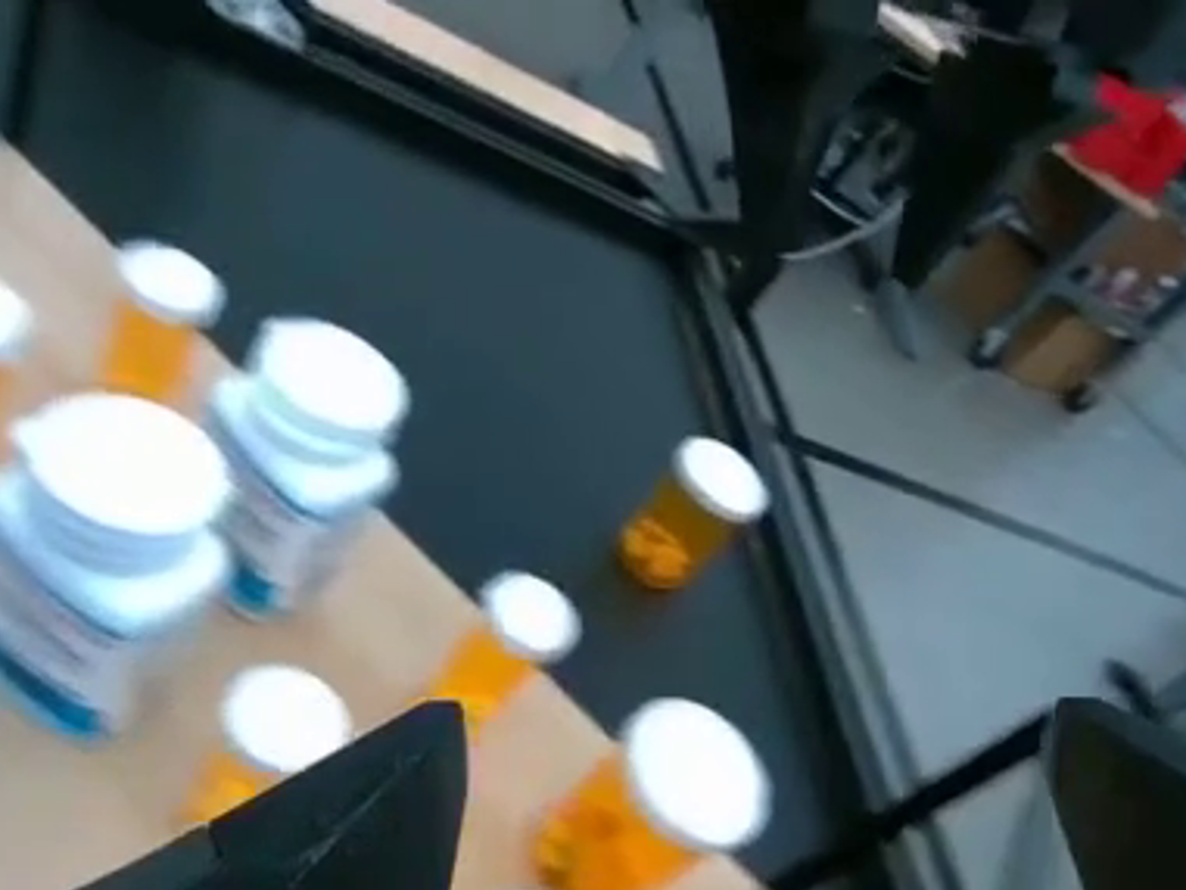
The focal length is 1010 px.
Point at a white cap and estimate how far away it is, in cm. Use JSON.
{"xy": [698, 782], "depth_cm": 28.2}
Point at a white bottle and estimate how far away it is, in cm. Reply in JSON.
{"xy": [98, 574], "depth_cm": 22.2}
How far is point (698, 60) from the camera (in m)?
3.78
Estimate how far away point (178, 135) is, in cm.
50.5
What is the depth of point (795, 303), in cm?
302.6
